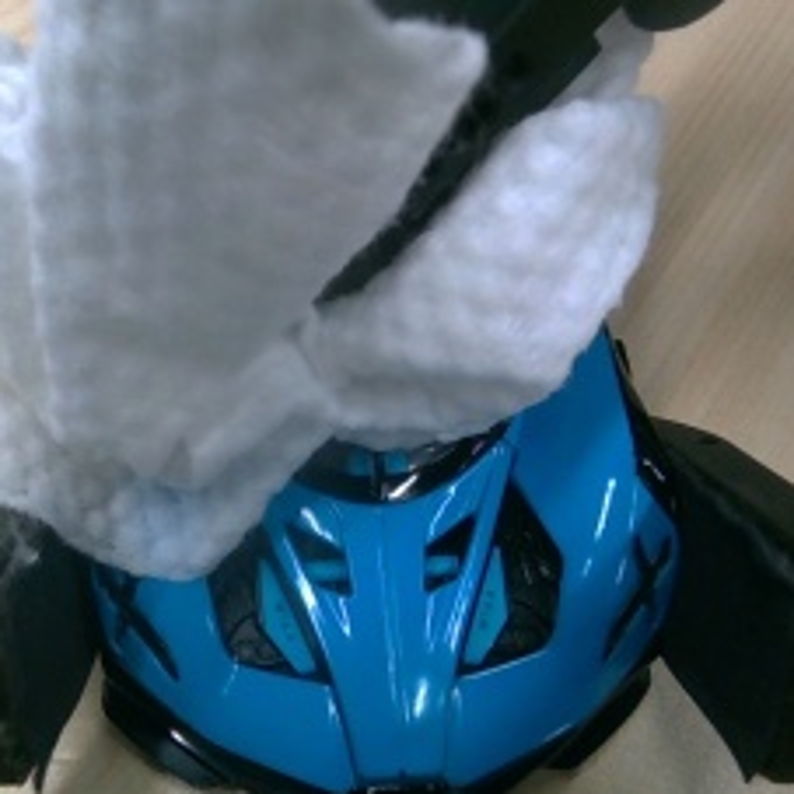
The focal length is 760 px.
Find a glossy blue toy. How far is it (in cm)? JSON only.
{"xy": [403, 655], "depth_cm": 7.9}
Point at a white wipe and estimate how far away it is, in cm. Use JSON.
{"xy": [50, 229], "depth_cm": 5.6}
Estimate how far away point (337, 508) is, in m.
0.077
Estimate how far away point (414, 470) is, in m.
0.078
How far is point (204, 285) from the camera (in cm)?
6.1
